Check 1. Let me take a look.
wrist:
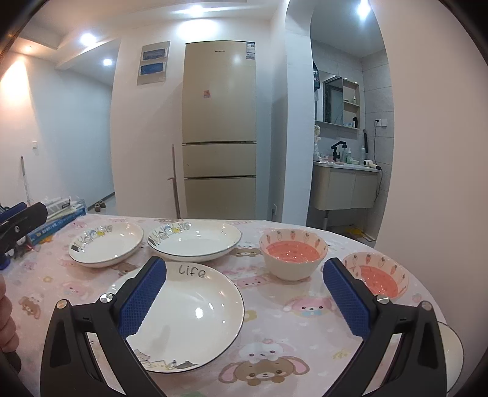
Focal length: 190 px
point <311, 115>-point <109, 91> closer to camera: point <311, 115>
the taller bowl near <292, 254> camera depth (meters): 0.36
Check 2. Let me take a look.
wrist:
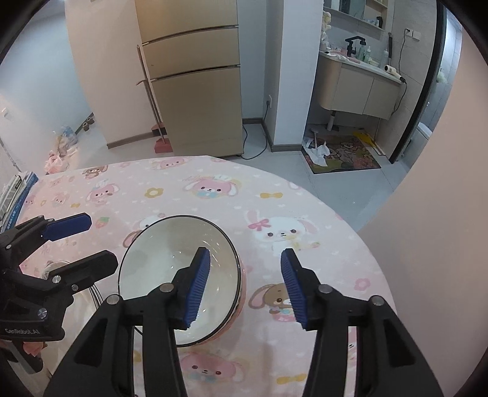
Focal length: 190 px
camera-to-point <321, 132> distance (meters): 1.63
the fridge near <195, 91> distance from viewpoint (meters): 0.92
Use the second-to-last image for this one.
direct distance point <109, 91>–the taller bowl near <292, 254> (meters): 4.08
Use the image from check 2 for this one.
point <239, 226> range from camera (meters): 0.26
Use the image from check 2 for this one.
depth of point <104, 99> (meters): 1.13
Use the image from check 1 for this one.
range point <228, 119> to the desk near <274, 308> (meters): 1.21
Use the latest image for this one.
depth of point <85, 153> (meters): 1.64
